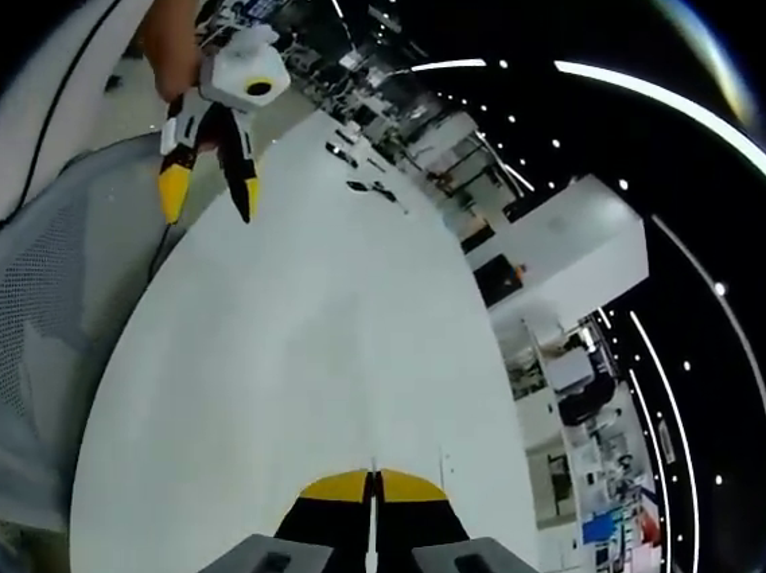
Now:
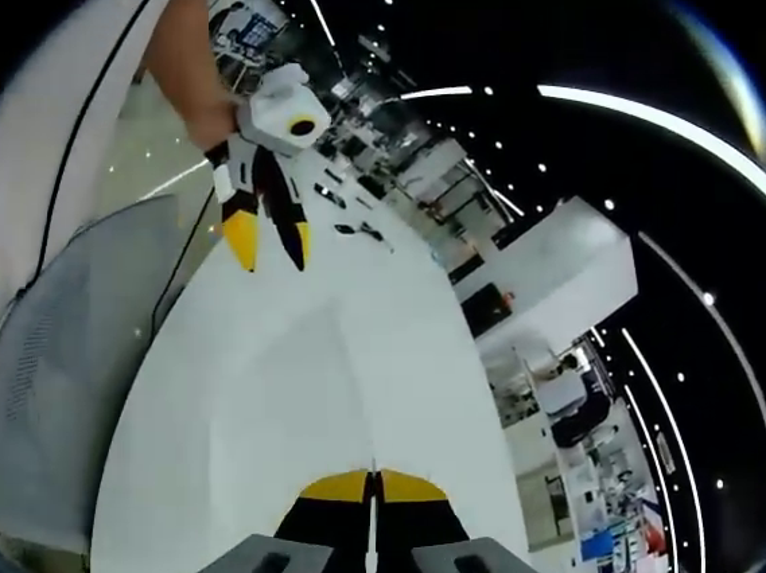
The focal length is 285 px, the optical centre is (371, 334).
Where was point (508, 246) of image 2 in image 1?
[519, 220]
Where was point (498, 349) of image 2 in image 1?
[508, 321]
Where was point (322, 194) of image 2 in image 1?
[333, 152]
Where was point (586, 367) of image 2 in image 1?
[591, 348]
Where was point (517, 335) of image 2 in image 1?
[527, 309]
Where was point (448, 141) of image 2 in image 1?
[460, 114]
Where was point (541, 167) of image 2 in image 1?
[555, 143]
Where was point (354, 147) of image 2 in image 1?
[364, 116]
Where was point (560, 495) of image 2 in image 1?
[562, 474]
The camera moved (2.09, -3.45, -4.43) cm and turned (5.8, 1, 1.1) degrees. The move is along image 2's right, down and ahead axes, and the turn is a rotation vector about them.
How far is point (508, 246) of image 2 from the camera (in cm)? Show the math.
Same point in image 1: (519, 220)
Lens distortion: too large to triangulate
Estimated depth ≈ 311.7 cm
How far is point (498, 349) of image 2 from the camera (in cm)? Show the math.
Same point in image 1: (508, 321)
Lens distortion: too large to triangulate
Estimated depth ≈ 278.9 cm
